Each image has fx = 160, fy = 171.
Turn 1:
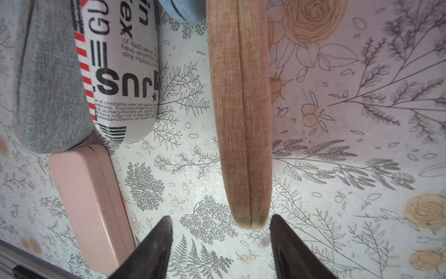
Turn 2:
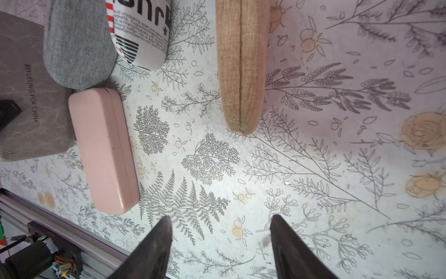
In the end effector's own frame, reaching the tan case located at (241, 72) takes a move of 0.013 metres right, 0.078 metres up and 0.049 metres forward.
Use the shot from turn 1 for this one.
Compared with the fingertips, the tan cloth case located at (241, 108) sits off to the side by 0.010 metres right.
